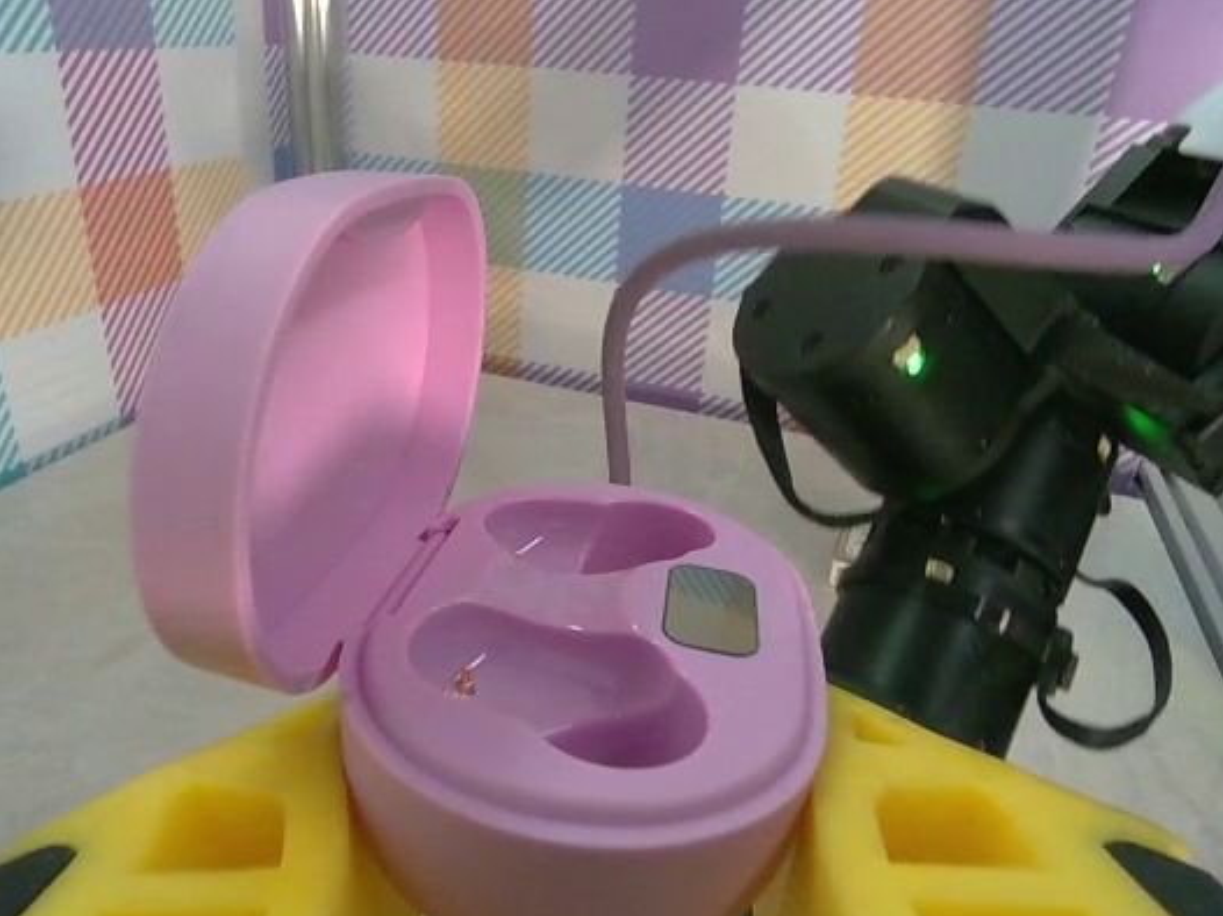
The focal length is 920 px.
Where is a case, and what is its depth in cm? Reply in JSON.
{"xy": [577, 668], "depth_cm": 7.6}
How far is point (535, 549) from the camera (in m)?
0.098
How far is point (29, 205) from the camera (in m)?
0.596
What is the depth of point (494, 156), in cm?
81.4
